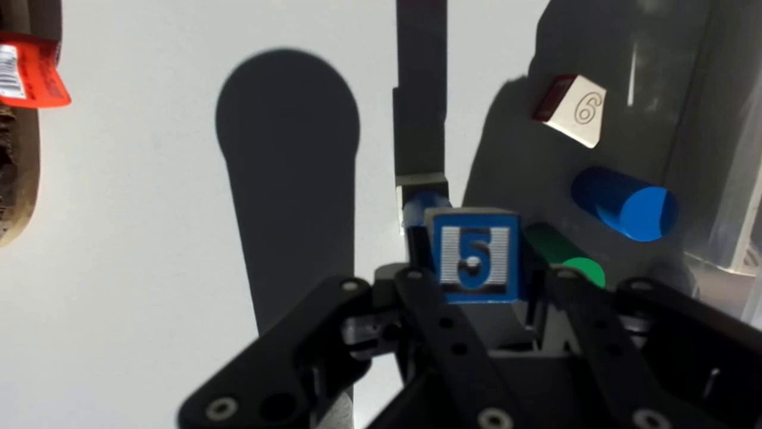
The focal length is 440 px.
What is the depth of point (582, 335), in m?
0.093
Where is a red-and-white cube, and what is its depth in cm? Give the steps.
Location: (570, 111)
Opposite edges: (548, 93), (601, 120)
Size in pixels = √((601 - 548)² + (120 - 93)²) = 59 px
Physical size ≈ 3.3 cm
Depth = focal length × physical size / size in pixels = 440 × 3.3 / 59 = 24.6 cm
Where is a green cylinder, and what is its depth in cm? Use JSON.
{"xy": [551, 245], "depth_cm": 25.1}
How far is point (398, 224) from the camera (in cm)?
28.4
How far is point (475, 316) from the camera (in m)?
0.303
